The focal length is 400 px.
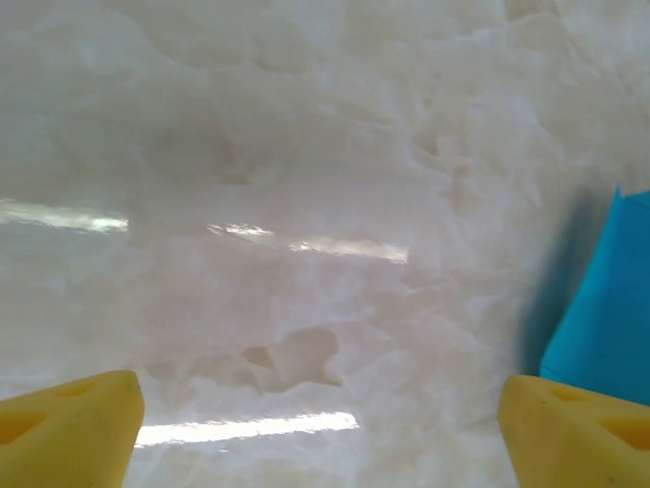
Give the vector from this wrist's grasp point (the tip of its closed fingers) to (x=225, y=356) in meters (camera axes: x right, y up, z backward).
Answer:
(-0.037, -0.009, -0.064)

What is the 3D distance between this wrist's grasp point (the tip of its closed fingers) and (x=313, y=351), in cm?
7.7

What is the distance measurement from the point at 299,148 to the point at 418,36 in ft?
0.240

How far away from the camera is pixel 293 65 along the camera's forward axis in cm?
15.3

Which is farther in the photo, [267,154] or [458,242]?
[458,242]

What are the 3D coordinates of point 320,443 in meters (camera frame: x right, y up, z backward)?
(0.001, -0.087, -0.176)

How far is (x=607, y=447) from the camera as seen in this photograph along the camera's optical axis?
0.061 m

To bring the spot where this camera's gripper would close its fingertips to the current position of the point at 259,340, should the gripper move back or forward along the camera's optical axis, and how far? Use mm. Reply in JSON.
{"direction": "forward", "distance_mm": 68}

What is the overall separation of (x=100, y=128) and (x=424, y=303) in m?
0.149

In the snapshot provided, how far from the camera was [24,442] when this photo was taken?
2.44 inches

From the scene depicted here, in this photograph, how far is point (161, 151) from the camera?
0.141 metres

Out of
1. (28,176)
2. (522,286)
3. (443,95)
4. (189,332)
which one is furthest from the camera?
(522,286)

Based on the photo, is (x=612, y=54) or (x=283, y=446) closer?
(x=283, y=446)

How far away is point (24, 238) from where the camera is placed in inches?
5.10

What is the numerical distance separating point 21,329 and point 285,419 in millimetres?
104

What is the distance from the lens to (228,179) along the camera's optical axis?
150 mm

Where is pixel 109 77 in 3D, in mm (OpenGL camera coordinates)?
(-70, 57, -132)

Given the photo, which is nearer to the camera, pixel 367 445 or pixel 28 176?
pixel 28 176

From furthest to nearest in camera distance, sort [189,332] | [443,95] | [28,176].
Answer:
[443,95] → [189,332] → [28,176]

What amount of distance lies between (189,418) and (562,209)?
208 mm

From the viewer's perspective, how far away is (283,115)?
0.154 metres

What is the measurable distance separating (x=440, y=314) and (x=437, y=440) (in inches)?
2.57

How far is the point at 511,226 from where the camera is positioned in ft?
0.655

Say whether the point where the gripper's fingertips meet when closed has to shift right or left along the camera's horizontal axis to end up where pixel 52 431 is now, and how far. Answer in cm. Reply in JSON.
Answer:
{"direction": "left", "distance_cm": 4.5}

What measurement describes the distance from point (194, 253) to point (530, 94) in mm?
175

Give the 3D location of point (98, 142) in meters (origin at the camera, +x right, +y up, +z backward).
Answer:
(-0.074, 0.035, -0.133)

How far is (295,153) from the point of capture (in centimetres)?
15.7
